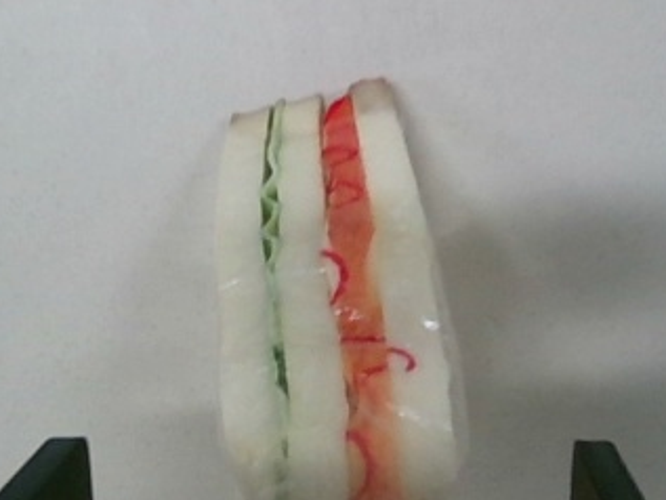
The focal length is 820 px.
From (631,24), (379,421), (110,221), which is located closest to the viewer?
(379,421)

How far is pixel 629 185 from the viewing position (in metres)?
0.228

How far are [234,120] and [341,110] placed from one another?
0.032 m

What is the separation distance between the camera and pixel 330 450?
0.540 ft

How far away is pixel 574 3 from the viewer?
221mm

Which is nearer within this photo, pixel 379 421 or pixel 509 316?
pixel 379 421

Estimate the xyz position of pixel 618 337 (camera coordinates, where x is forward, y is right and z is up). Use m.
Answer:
(0.235, 0.084, -0.026)

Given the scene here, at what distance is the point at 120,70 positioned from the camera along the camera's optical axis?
234mm

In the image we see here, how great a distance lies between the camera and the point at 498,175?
0.755 ft

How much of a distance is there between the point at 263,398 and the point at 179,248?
0.270 ft

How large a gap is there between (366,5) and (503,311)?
3.80 inches

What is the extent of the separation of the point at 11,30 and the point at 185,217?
0.072 metres

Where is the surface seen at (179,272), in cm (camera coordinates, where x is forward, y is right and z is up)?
(24.2, -4.4, -0.6)

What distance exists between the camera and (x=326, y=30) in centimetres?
22.7

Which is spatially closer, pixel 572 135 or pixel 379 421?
pixel 379 421

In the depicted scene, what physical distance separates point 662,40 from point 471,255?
82 mm

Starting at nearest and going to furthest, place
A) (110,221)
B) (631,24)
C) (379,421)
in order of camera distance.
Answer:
(379,421) → (631,24) → (110,221)

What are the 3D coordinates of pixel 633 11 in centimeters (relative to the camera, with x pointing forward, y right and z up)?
(22.0, 8.5, 6.7)

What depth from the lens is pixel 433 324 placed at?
173 mm

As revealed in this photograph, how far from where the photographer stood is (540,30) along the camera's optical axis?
22.3cm

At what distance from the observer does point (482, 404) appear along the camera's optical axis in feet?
0.793

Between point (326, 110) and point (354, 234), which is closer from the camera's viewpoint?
point (354, 234)

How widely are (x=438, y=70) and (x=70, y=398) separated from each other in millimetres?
145
